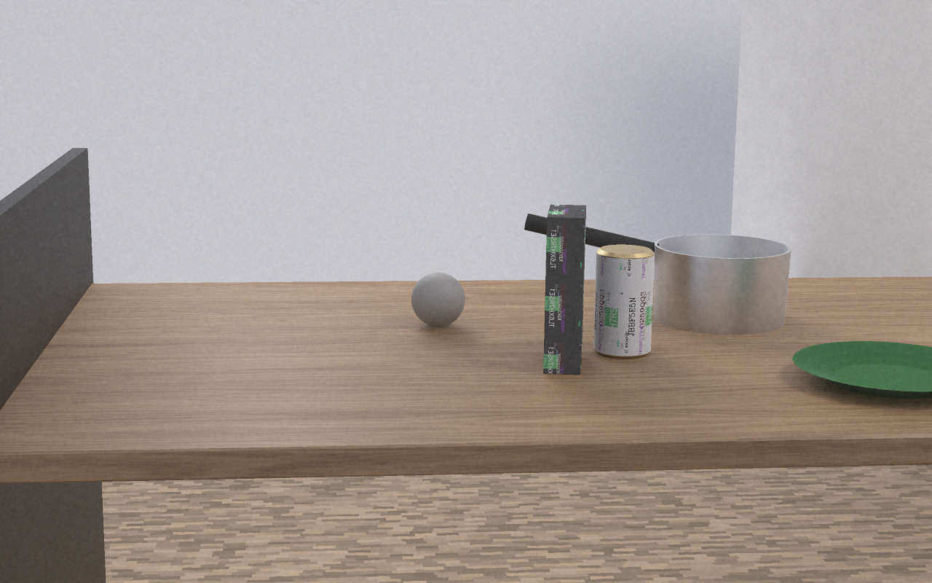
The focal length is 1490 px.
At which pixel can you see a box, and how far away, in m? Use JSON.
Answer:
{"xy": [564, 289], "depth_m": 1.609}

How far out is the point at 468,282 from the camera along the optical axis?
2104mm

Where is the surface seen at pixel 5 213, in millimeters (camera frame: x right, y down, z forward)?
(-466, -78, 1506)

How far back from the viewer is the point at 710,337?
5.910 feet

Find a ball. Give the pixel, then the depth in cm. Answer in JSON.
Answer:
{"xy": [437, 299], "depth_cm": 180.5}

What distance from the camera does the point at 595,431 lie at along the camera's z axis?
1.428m

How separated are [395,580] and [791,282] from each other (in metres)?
1.485

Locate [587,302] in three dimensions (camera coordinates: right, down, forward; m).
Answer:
(0.162, 0.015, 1.984)

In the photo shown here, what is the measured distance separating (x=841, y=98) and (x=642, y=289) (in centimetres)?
470.9

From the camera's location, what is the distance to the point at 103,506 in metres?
3.737

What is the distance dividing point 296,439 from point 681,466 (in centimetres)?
36.4

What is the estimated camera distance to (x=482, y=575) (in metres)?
3.342

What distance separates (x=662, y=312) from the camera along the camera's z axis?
1.862 meters

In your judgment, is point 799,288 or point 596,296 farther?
point 799,288

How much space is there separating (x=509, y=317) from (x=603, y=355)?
0.221 m

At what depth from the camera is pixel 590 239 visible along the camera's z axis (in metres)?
1.897

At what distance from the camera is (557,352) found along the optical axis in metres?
1.624

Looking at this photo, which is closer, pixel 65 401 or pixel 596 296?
pixel 65 401

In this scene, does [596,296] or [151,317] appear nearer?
[596,296]
